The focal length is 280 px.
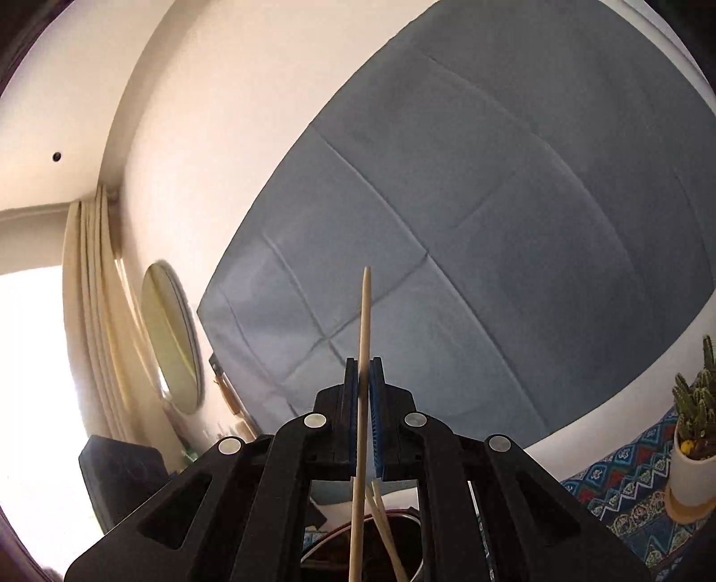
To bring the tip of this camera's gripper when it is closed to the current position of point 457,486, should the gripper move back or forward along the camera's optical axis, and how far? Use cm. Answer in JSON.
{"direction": "back", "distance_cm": 7.8}

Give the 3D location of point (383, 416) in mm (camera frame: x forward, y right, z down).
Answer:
(85, 9, 39)

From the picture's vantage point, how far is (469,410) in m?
0.33

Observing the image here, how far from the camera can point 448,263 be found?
31.8cm

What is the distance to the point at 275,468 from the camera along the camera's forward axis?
58 mm

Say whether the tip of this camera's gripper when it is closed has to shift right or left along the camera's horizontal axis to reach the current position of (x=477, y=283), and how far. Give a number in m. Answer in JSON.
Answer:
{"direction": "right", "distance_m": 0.141}

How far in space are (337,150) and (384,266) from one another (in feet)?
0.64

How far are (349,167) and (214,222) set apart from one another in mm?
389

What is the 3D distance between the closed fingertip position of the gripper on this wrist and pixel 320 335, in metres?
0.32

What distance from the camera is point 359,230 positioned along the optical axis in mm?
377

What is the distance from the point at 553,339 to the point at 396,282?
0.21m

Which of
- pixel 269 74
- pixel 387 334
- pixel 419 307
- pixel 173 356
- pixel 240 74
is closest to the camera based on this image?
pixel 419 307

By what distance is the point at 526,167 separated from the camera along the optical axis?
247 mm

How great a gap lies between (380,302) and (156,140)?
1186mm

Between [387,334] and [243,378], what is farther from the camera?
[243,378]

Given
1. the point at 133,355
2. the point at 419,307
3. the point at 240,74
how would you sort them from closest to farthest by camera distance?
the point at 419,307 → the point at 240,74 → the point at 133,355

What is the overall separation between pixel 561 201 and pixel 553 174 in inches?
1.29

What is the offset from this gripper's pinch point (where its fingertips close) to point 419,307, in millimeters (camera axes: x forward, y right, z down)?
(218, 78, -25)

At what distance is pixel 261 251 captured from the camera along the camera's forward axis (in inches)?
19.42

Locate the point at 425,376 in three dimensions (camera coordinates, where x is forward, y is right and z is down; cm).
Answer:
(35.5, 9.2, 10.6)

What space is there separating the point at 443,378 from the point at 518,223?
0.22 m

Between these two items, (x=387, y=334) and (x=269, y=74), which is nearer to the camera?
(x=387, y=334)

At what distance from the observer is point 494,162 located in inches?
10.50

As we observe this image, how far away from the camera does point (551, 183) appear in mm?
234

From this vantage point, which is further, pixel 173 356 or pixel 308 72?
pixel 173 356

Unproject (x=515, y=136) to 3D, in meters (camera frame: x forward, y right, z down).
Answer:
(0.245, 0.188, -0.192)

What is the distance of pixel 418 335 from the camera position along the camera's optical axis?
35.2cm
